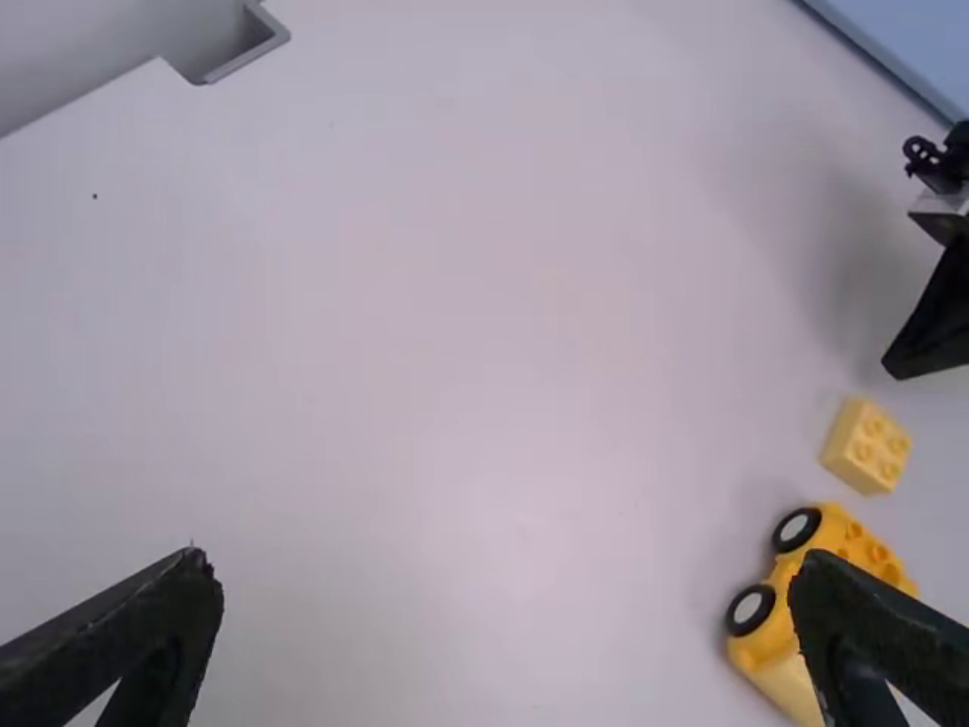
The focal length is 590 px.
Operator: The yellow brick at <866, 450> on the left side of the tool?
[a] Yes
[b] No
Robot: [b]
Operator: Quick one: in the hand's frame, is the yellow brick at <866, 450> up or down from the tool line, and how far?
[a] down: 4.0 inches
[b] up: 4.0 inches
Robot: [a]
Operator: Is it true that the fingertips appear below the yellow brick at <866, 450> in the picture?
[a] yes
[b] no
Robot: [a]
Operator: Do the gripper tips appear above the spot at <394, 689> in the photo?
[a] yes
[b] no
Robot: [a]
